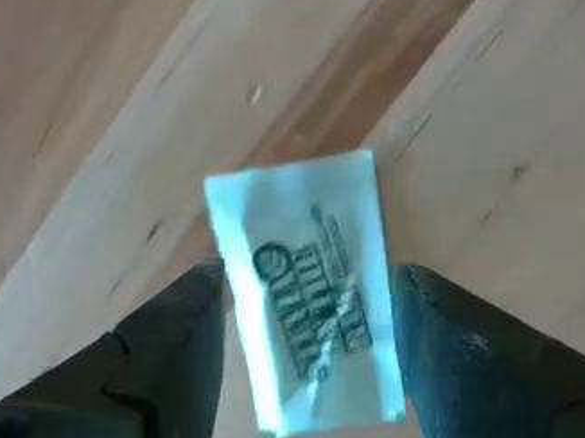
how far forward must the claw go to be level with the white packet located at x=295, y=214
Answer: Roughly 0.6 in ahead of the tips.
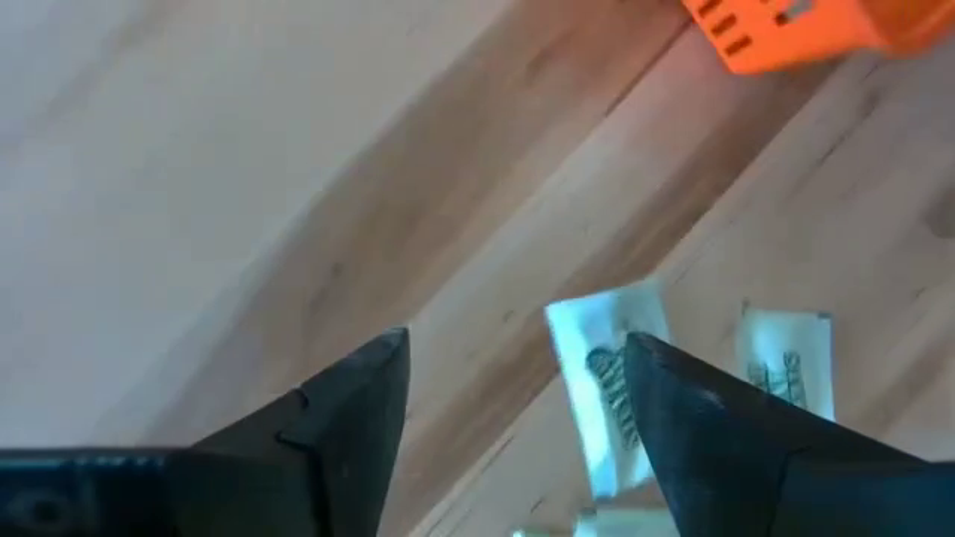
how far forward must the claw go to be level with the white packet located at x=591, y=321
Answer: Roughly 1.5 in ahead of the tips.
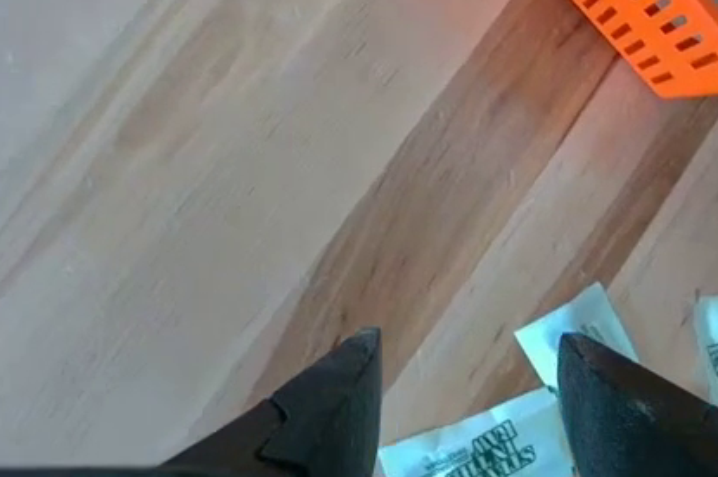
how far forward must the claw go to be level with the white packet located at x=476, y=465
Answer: Roughly 2.2 in ahead of the tips.
